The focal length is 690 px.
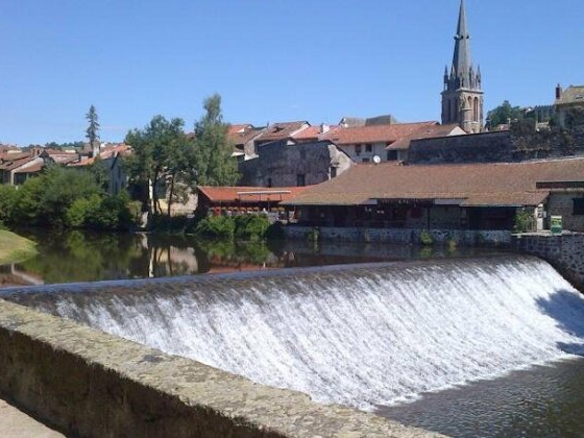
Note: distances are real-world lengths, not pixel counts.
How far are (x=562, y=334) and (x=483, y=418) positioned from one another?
291 inches

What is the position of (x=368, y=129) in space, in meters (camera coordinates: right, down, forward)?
(6.92, -8.05, 61.93)

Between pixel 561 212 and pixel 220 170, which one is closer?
pixel 561 212

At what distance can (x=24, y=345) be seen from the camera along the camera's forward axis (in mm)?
5580

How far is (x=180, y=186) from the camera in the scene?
55.7 meters

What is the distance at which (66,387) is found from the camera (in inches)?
200

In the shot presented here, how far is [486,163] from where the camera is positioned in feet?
136

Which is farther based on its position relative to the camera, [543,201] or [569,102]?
[569,102]

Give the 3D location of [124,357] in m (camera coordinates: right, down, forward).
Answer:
(-1.15, 0.95, 4.81)

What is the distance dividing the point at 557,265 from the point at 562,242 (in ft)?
2.55

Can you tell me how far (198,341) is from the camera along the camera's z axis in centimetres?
1205

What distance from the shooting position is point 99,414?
472 cm

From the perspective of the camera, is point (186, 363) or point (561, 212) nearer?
point (186, 363)

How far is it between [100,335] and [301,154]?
49963 millimetres

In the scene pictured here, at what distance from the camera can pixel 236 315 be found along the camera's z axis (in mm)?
13040

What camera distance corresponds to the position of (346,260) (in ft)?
93.0

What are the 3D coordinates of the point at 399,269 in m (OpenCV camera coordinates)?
(2.75, 1.29, 17.44)

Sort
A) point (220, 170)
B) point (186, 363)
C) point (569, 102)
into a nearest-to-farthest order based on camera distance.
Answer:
point (186, 363)
point (569, 102)
point (220, 170)

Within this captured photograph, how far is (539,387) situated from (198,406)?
36.6 feet

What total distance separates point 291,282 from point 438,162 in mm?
31801

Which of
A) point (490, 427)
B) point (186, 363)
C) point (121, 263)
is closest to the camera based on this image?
point (186, 363)

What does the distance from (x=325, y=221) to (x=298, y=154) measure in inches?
584

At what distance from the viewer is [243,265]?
28044 millimetres
